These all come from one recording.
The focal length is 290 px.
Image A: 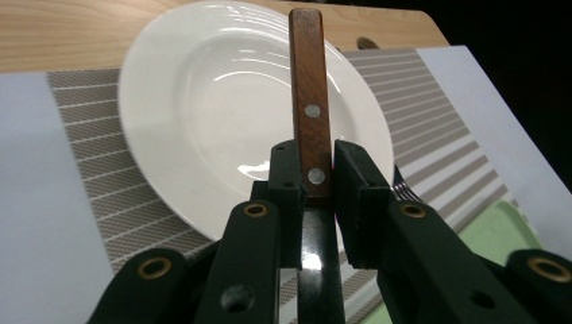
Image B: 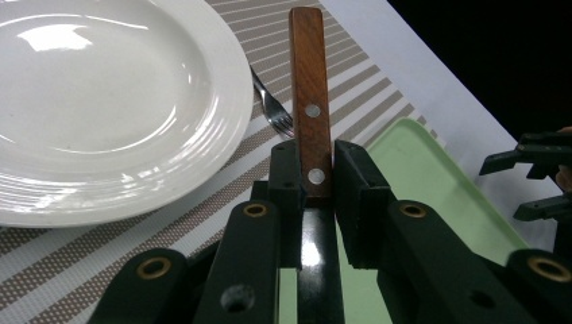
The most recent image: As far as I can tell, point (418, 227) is 2.6 inches from the camera.
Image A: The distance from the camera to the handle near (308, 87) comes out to 4.3 inches.
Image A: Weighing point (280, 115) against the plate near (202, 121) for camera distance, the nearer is the plate near (202, 121).
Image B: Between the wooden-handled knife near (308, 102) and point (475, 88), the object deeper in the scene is point (475, 88).
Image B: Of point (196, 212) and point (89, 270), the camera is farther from point (196, 212).
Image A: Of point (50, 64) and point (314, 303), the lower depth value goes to point (314, 303).
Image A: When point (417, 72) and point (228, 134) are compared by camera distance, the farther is point (417, 72).
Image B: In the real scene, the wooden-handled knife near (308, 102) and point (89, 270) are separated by 5.8 inches, point to point.
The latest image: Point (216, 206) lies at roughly 8.1 inches from the camera.
